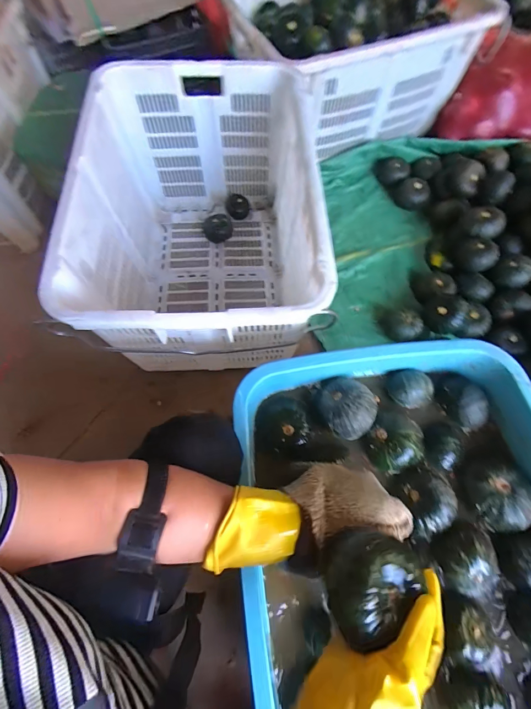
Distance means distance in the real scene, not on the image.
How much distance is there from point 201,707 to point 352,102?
1.416 meters

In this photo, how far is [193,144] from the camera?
815 mm

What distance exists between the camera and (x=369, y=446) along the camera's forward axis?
0.506 metres

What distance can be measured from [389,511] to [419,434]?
0.600 feet

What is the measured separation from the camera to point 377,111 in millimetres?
908

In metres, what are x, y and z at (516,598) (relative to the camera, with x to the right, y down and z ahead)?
(0.340, 0.330, 0.424)

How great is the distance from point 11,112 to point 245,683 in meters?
1.328

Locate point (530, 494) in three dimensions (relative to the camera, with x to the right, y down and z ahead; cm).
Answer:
(38.4, 20.2, 45.4)

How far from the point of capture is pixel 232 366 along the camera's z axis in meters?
0.782

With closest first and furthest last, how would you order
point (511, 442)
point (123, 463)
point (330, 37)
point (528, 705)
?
point (123, 463) < point (528, 705) < point (511, 442) < point (330, 37)

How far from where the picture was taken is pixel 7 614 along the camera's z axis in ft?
0.550

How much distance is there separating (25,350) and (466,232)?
45.90 inches

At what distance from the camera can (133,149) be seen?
0.749m

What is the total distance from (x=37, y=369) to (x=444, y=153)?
1302mm

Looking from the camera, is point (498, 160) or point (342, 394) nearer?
point (342, 394)

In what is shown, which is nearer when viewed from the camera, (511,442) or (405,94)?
(511,442)

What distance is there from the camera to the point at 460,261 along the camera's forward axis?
2.758 feet

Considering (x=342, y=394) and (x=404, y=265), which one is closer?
(x=342, y=394)

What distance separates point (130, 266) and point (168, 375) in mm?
281

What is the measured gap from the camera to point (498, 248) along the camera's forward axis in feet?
2.721

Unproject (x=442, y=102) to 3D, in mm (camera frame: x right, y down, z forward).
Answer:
(568, -807, 1006)

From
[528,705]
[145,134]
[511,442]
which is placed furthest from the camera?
[145,134]

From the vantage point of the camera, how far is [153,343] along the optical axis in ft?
1.947
